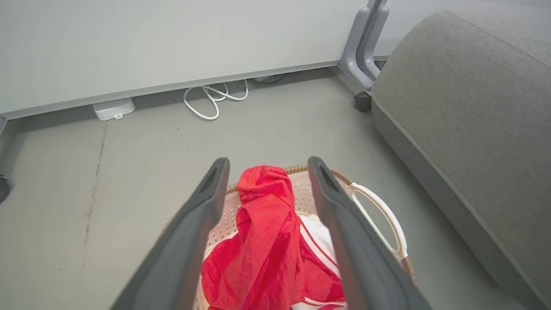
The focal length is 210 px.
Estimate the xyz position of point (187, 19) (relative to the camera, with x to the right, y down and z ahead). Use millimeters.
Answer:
(-190, -280, 439)

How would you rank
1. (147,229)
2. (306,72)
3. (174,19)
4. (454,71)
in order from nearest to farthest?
1. (454,71)
2. (147,229)
3. (174,19)
4. (306,72)

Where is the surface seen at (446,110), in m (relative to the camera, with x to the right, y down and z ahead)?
(0.301, -0.071, 0.363)

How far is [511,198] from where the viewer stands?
0.291m

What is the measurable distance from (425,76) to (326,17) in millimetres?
315

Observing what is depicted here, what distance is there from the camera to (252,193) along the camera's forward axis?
0.944 feet

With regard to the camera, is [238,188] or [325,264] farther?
[325,264]

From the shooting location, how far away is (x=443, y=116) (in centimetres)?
36.9

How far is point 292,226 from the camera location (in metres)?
0.268

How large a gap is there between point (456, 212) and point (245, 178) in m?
0.403

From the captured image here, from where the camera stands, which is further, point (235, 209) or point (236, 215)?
point (235, 209)

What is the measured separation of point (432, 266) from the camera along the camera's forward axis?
404mm

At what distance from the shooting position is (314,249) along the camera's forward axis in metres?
0.335

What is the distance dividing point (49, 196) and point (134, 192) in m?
0.172

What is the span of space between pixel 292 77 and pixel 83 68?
0.577 metres

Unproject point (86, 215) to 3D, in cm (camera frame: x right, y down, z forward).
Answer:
(-37.1, 12.9, 39.3)

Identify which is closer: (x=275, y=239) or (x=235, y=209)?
(x=275, y=239)

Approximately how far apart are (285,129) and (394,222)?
0.377 m

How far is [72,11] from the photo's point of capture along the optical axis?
35.2cm

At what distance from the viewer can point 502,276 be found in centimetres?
32.6

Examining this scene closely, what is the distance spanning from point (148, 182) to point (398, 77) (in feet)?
1.931

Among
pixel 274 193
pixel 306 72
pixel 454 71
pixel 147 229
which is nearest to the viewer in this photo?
pixel 274 193

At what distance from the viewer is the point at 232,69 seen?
57.4cm
